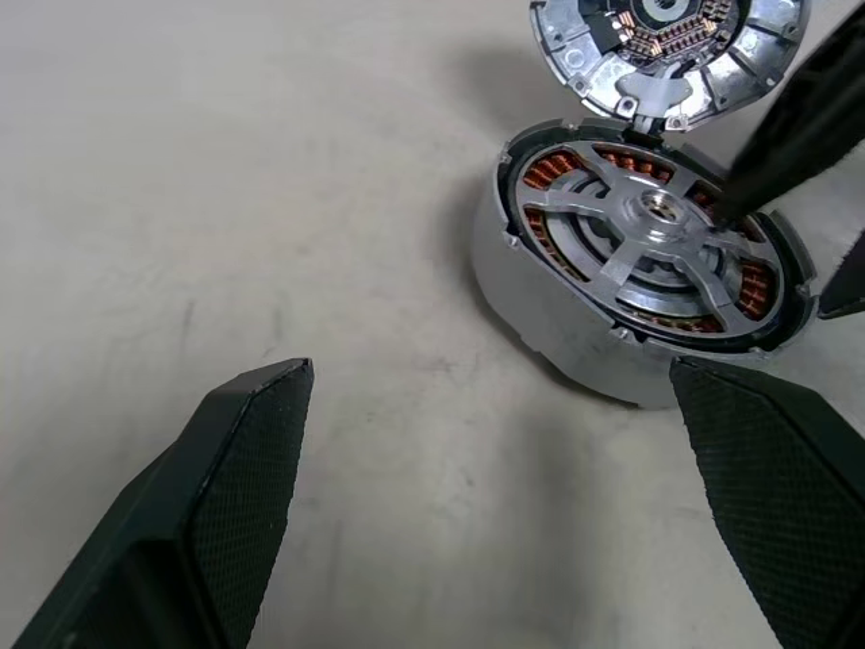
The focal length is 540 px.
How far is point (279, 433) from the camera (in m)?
0.082
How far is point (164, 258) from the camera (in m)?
0.149
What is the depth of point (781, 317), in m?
0.141
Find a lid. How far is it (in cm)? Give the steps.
Location: (656, 64)
Edge pixels: (549, 66), (788, 66)
Span in pixels = 788 - 549 = 239 px
True span ≈ 7.0 cm
Distance = focal length × true span / span in pixels = 540 × 7.0 / 239 = 15.8 cm
